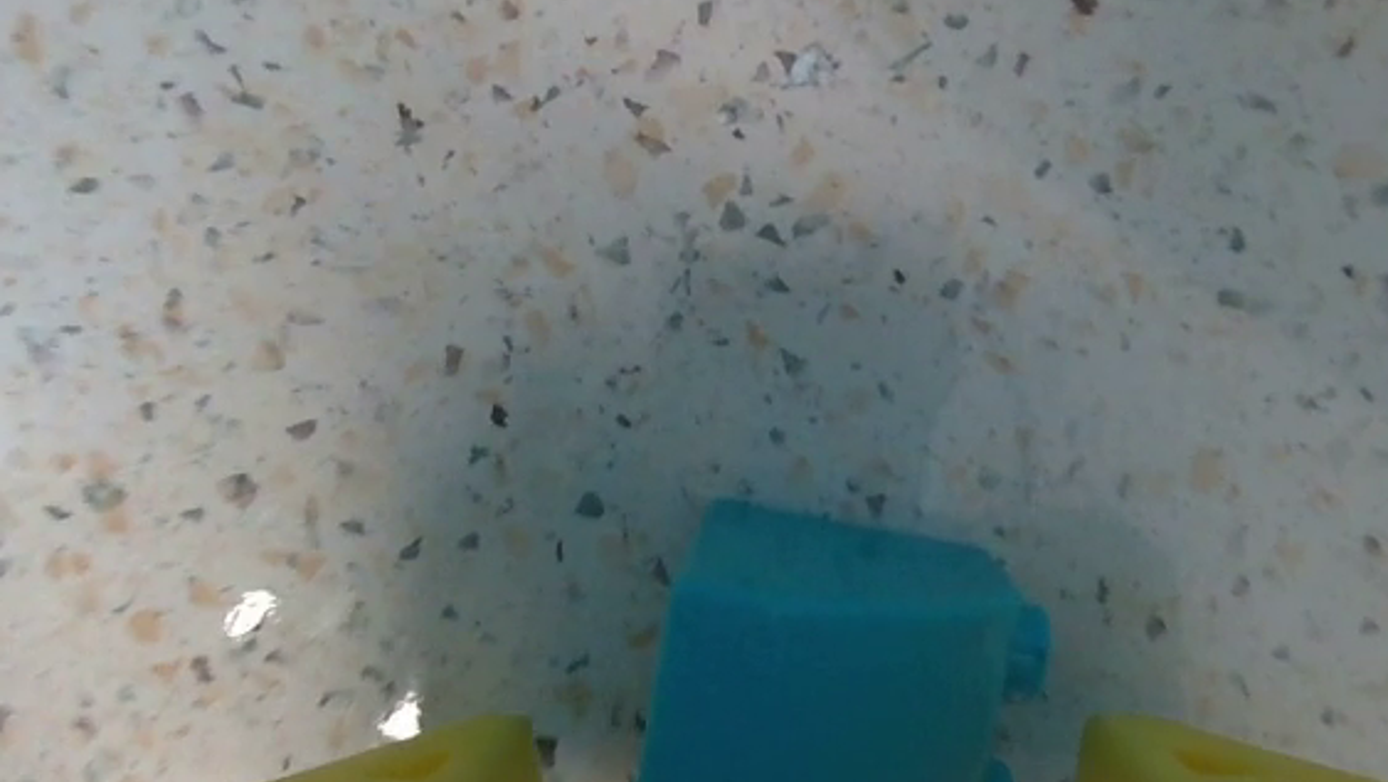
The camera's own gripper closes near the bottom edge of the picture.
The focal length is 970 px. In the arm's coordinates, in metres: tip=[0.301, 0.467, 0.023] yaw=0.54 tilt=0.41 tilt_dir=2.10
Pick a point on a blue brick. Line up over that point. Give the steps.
Blue brick: pixel (807, 778)
Spot straight below the gripper: (806, 763)
Error right in the image ≈ -0.001 m
Error up in the image ≈ 0.009 m
Image right, in the arm's axes = (cos(yaw), sin(yaw)) = (cos(0.54), sin(0.54)) = (0.858, 0.514)
Image up, in the arm's axes = (-sin(yaw), cos(yaw)) = (-0.514, 0.858)
Move = error right × image right + error up × image up = -0.001 × (0.858, 0.514) + 0.009 × (-0.514, 0.858) = (-0.005, 0.007) m
New position = tip + move = (0.301, 0.467) + (-0.005, 0.007) = (0.296, 0.474) m
Distance to move = √((-0.005)² + 0.007²) = 0.009 m
Lined up already (within 0.02 m)? 0.009 < 0.02, so yes
